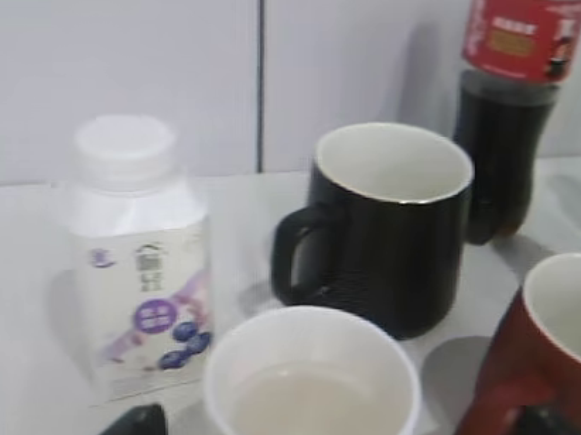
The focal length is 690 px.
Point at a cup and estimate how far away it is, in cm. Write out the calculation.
Pixel: (376, 232)
Edges: (309, 202), (461, 249)
Size in pixels = √((461 - 309)² + (249 - 202)²) = 159 px
Real size ≈ 8.3 cm
Distance = focal length × real size / size in pixels = 690 × 8.3 / 159 = 36.0 cm
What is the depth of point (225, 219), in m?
0.454
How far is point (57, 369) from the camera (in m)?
0.338
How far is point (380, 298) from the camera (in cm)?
35.1
